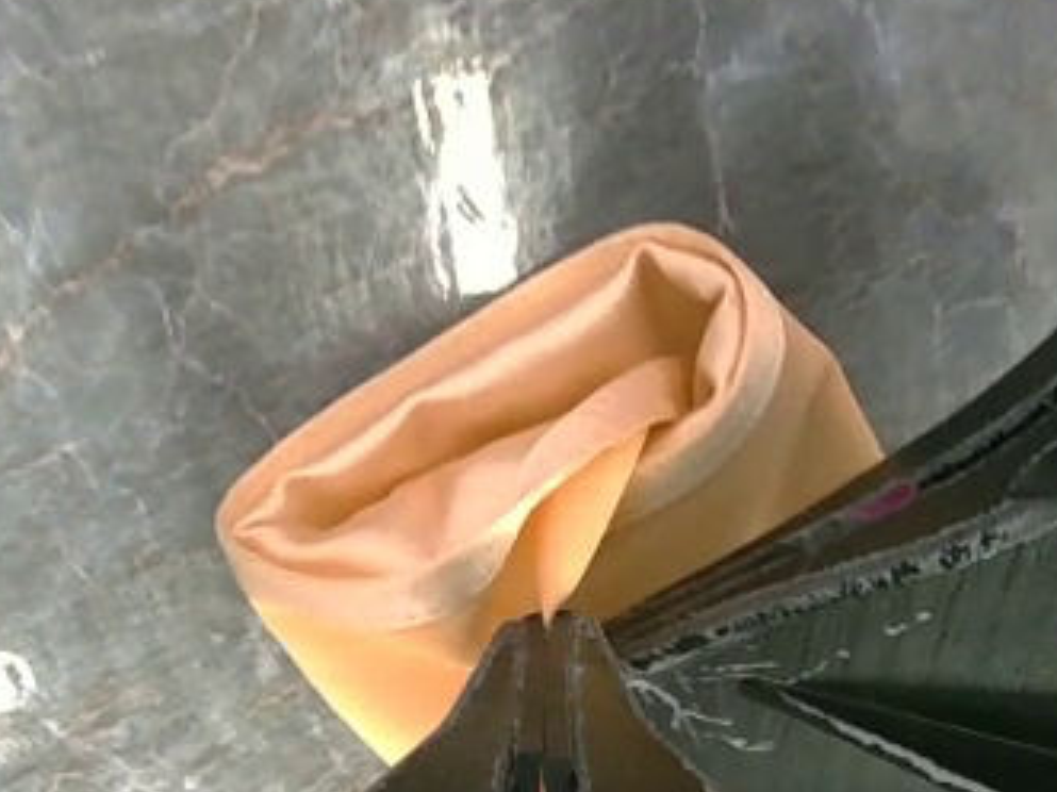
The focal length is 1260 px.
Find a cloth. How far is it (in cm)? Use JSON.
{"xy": [630, 410], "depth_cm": 15.8}
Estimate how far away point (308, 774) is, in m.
0.190
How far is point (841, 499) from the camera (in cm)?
14.9
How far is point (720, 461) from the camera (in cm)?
16.0
